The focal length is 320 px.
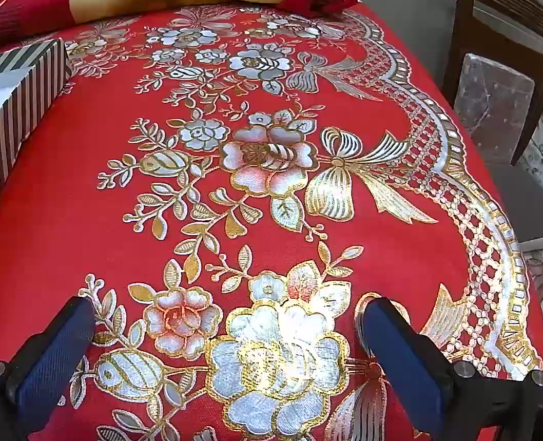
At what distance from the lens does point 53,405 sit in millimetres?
61

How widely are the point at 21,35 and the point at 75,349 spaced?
398mm

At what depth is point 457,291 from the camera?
0.424 feet

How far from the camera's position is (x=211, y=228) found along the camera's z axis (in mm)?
136

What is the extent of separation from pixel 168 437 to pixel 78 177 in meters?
0.133

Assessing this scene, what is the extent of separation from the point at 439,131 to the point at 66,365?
0.801ft

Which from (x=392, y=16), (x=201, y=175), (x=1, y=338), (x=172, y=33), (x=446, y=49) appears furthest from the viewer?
(x=446, y=49)

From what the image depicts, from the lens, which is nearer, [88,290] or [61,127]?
[88,290]

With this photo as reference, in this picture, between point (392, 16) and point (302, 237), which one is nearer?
point (302, 237)

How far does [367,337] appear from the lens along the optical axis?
0.108 metres

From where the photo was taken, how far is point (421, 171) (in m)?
0.171

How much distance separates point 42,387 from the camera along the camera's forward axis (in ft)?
0.191

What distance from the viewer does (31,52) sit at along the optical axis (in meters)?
0.173

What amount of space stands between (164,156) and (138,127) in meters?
0.033

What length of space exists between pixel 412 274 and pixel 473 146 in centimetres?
13.0

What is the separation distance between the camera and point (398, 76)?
238mm

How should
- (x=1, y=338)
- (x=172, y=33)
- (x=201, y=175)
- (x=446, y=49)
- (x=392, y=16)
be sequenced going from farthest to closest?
(x=446, y=49) > (x=392, y=16) > (x=172, y=33) > (x=201, y=175) > (x=1, y=338)

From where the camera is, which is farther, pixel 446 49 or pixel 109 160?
pixel 446 49

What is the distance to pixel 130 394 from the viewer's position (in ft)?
0.302

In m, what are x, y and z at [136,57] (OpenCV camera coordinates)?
(-0.108, -0.136, 0.220)

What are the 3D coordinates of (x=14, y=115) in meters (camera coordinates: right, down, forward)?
(-0.150, -0.063, 0.134)

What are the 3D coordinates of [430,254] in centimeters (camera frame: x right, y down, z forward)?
(7.7, 1.6, 13.9)

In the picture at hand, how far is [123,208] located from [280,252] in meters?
0.075
